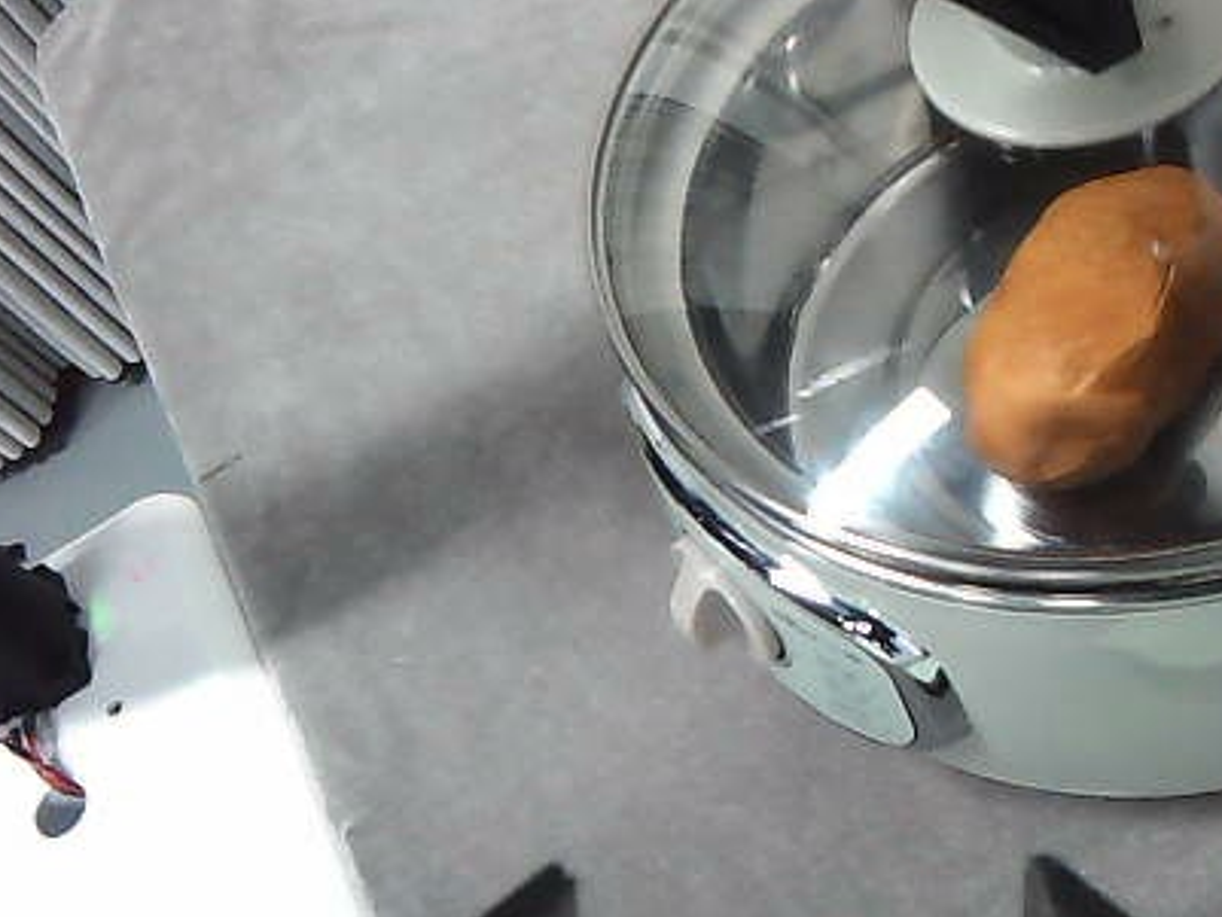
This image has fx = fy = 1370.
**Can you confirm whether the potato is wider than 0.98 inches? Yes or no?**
yes

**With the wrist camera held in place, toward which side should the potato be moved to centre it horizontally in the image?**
left

